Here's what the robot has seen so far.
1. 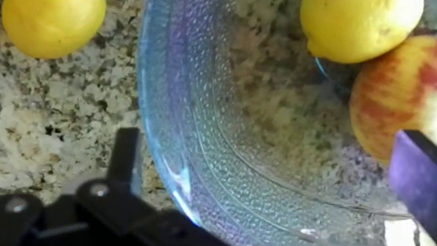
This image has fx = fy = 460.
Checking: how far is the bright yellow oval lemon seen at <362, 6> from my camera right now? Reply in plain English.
From the viewpoint of this photo, the bright yellow oval lemon seen at <362, 6> is 24.7 cm away.

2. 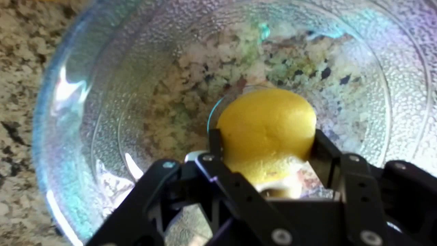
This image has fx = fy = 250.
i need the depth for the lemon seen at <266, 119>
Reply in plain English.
Measured from the camera, the lemon seen at <266, 119> is 15.0 cm away.

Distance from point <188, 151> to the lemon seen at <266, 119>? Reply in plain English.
The actual distance between the lemon seen at <266, 119> and point <188, 151> is close to 12.8 cm.

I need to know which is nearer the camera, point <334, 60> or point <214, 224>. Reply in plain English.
In the depth comparison of point <334, 60> and point <214, 224>, the closer one is point <214, 224>.

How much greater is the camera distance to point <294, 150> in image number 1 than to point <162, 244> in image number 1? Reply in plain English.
The additional distance from the camera to point <294, 150> in image number 1, beyond point <162, 244> in image number 1, is 25.9 cm.

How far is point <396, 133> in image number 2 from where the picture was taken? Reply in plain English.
The camera depth at point <396, 133> in image number 2 is 21.4 cm.

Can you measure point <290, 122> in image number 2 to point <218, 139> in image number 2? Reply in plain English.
The actual distance between point <290, 122> in image number 2 and point <218, 139> in image number 2 is close to 4.5 cm.

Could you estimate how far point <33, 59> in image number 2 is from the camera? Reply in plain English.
Point <33, 59> in image number 2 has a depth from the camera of 21.2 cm.

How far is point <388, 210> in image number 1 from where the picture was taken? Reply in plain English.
By my estimate, point <388, 210> in image number 1 is 35.5 cm from the camera.

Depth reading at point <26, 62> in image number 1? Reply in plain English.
The depth of point <26, 62> in image number 1 is 31.4 cm.

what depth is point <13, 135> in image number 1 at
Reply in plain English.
The estimated depth of point <13, 135> in image number 1 from the camera is 33.7 cm.

